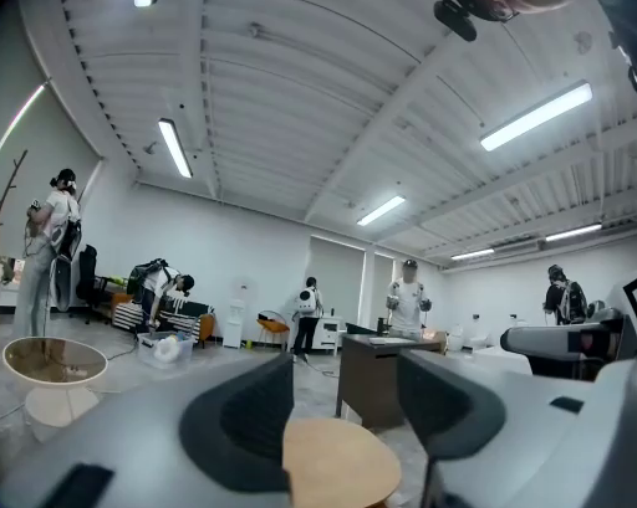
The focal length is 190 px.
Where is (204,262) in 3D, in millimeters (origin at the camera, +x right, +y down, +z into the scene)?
(-2134, 143, 3318)

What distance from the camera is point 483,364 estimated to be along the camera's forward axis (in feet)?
4.602

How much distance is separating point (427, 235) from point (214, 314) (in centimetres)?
475.9

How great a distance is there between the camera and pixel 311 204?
347.3 centimetres

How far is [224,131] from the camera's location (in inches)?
82.64

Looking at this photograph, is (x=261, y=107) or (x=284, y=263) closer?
(x=261, y=107)

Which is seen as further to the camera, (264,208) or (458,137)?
(264,208)

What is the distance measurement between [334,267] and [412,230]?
6.510ft

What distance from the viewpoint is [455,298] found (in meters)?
4.703

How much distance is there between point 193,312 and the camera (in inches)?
117.12

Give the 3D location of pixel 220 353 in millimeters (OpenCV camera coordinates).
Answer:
(-1511, 1469, 2513)

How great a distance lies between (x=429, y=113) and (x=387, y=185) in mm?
1290

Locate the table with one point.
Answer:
(337, 470)

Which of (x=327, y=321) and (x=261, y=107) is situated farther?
(x=327, y=321)

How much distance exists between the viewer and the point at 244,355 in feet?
8.557

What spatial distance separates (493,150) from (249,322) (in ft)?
14.861

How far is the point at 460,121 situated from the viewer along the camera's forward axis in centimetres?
133.5

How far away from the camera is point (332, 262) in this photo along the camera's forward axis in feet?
14.030
